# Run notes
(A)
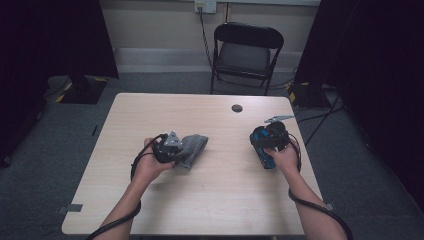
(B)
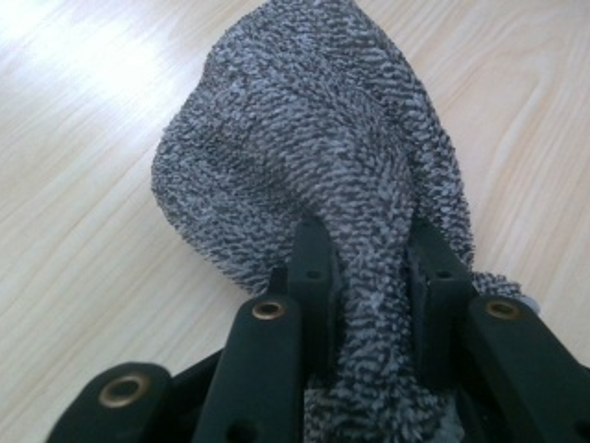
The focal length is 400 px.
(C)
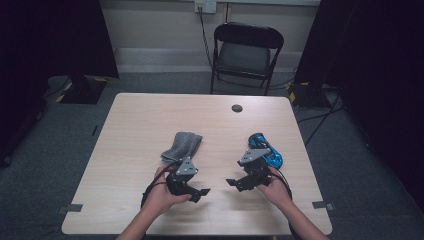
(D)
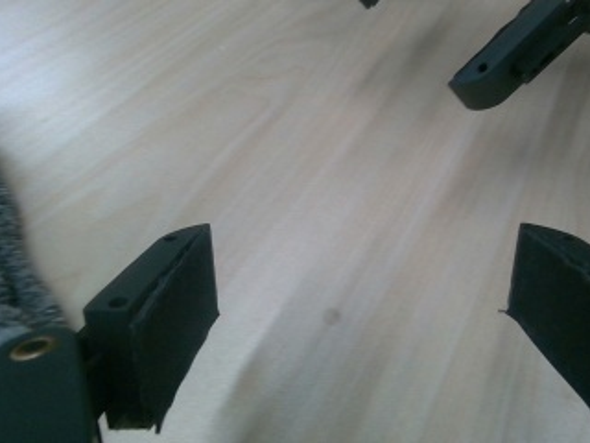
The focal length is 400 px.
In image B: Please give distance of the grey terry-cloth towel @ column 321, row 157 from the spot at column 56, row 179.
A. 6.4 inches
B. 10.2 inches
A.

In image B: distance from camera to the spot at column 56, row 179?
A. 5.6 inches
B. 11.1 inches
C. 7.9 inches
C.

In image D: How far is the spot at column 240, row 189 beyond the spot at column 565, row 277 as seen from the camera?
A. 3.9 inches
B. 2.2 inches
A.

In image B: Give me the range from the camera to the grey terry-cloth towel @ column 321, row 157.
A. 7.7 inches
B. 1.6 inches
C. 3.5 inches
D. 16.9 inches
C.

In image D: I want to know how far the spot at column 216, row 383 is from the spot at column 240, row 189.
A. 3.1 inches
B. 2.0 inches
A.

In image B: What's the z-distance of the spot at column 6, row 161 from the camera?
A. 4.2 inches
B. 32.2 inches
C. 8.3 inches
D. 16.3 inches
C.

